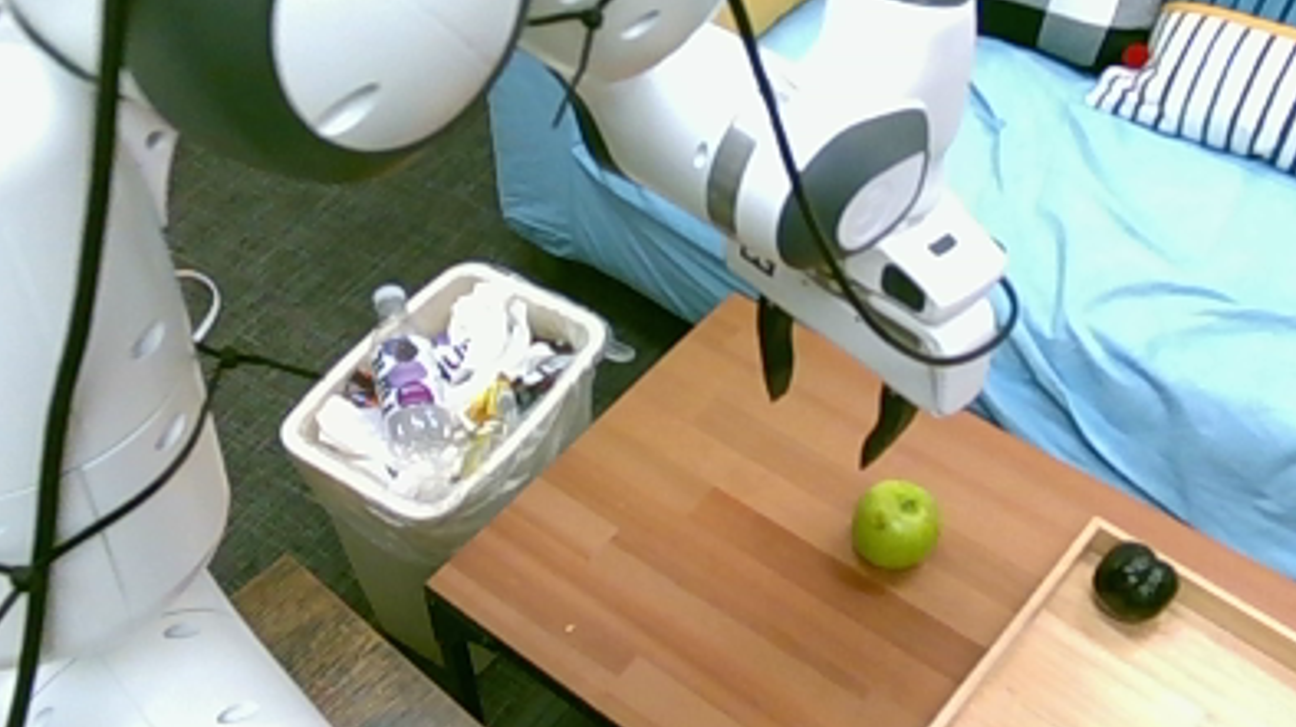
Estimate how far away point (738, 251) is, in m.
0.898
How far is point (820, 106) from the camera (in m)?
0.659
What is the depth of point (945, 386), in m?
0.789
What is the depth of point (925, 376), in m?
0.803
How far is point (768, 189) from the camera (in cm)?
66.0
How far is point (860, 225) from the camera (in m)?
0.682
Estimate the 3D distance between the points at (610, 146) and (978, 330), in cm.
24.6
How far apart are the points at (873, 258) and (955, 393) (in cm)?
10.1
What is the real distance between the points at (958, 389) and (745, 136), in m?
0.232
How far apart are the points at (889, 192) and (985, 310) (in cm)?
13.7
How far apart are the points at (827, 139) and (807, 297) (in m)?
0.222
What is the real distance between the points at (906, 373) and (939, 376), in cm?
3.2
